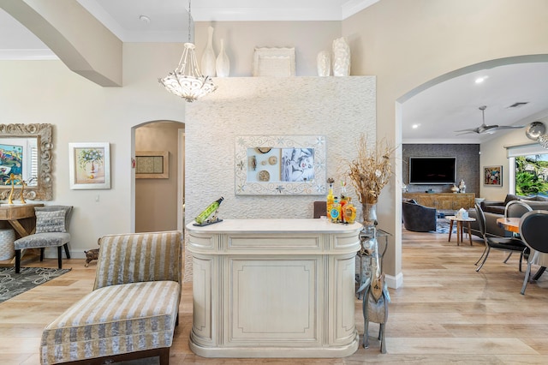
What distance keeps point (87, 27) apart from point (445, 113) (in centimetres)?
847

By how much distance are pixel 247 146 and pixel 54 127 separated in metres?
3.58

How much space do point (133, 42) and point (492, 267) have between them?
689cm

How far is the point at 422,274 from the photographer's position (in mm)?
3689

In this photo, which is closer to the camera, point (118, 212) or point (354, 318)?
point (354, 318)

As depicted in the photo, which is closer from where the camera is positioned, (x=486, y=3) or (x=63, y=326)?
(x=63, y=326)

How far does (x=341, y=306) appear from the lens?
76.5 inches

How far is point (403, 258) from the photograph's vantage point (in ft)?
14.6

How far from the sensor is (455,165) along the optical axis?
9.55 meters

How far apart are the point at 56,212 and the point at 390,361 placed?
16.5 feet

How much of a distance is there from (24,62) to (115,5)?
87.2 inches

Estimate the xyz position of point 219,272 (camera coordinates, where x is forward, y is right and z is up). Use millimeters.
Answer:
(1924, -415, -690)

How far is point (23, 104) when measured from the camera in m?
4.31

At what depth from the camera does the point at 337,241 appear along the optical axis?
192 cm

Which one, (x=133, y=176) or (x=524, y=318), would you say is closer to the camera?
(x=524, y=318)

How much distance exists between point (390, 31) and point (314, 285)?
3.21 meters

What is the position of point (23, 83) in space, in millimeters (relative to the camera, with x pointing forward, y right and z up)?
(4309, -4286, 1692)

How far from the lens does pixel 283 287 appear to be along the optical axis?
1.94 m

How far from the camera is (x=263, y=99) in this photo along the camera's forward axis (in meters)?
3.38

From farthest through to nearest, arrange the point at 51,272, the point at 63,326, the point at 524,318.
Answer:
the point at 51,272 > the point at 524,318 > the point at 63,326

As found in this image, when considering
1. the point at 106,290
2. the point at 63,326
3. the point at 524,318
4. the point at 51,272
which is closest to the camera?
the point at 63,326

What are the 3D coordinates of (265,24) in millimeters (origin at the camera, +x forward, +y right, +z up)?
(3617, -129, 2270)

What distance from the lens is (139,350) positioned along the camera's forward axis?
5.65 feet
